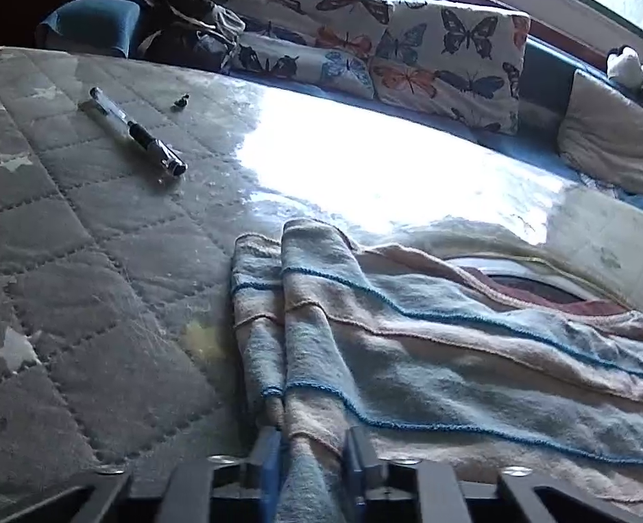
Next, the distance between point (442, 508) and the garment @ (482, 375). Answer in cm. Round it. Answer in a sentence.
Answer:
The actual distance between point (442, 508) and the garment @ (482, 375) is close to 14 cm.
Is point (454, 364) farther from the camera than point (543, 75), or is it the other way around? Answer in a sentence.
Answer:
For point (454, 364) versus point (543, 75), the deeper object is point (543, 75).
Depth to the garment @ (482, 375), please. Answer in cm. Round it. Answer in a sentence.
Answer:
Along the camera's viewing axis, the garment @ (482, 375) is 21 cm out.
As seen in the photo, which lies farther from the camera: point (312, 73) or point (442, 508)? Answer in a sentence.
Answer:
Of the two, point (312, 73) and point (442, 508), the farther is point (312, 73).
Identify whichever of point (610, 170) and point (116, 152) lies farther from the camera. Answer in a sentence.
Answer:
Of point (610, 170) and point (116, 152), the one farther from the camera is point (610, 170).
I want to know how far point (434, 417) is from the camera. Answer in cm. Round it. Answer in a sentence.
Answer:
The depth of point (434, 417) is 19 cm.
